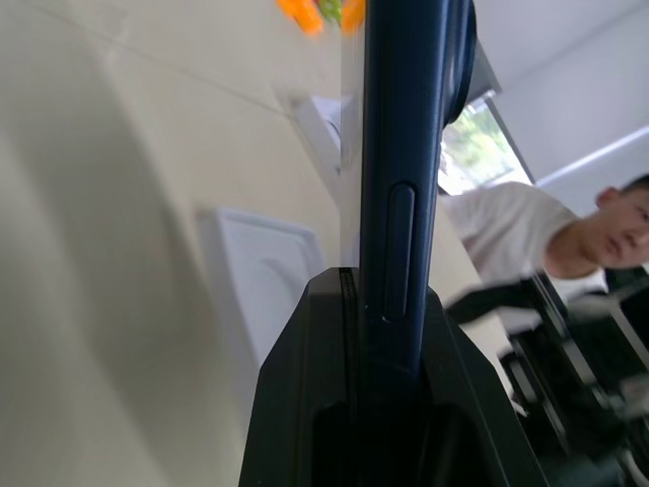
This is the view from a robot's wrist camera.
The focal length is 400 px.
Q: How far from the camera would you say the surface at (364,150) is? A rough figure will do. Answer in a sentence.
A: The camera is 2 inches from the surface at (364,150).
Q: Depth-wise, which is further back, the surface at (211,267) or the surface at (602,234)? Answer in a sentence.
A: The surface at (602,234) is farther.
Q: Give the depth of the surface at (111,82) relative to the camera. A rough figure will do. Tell me briefly.
A: 8 inches from the camera.
Q: How far off is the surface at (280,66) from whoever took this picture? A rough figure will do. Tell me briefly.
A: About 15 inches.
Q: I want to know how far the surface at (190,290) is from the camera. A rough figure will do. Tell me briefly.
A: Looks like 7 inches.
Q: Camera distance of the surface at (483,230)? A rough figure will do. Tell me briefly.
A: Depth: 43 inches.
Q: Quick check: how far is the surface at (483,230) from the surface at (602,234)? A rough figure will do. Answer in a sentence.
A: My estimate is 11 inches.
